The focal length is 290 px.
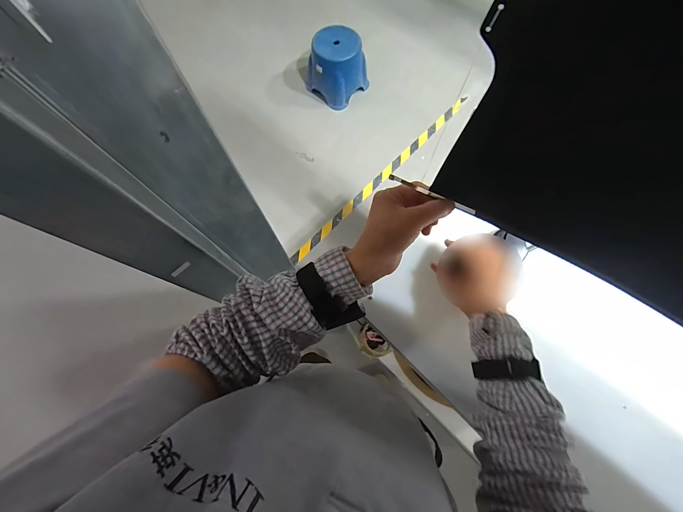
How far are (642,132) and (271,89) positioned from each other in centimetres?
162.4

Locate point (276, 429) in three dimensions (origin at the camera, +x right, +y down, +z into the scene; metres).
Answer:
(-0.048, 0.128, 0.217)

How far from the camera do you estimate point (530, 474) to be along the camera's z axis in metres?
0.288

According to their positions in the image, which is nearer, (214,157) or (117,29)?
(117,29)

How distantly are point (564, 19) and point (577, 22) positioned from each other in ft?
0.076

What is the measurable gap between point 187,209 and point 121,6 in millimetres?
266

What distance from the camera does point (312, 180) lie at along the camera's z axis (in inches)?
60.85

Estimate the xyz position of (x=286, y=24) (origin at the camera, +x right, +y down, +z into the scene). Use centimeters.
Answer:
(-39.8, -167.8, 212.1)

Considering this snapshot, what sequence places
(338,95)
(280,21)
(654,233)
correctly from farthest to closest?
(280,21) > (338,95) > (654,233)

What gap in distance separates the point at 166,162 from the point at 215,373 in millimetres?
286

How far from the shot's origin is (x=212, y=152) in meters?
0.428

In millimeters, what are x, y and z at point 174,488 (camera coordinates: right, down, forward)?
(-99, 137, 174)

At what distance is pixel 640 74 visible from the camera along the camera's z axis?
1.503ft

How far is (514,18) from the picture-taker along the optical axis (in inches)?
22.68

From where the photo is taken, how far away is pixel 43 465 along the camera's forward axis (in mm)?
163

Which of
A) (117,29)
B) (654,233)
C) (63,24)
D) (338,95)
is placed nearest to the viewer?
(63,24)

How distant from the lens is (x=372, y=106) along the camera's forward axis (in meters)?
1.615

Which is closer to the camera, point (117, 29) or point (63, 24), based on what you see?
point (63, 24)

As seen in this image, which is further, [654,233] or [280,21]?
[280,21]

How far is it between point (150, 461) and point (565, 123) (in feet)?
2.433

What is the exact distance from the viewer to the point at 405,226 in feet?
0.935

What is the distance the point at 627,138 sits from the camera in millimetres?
465

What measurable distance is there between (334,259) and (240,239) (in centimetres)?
42.1
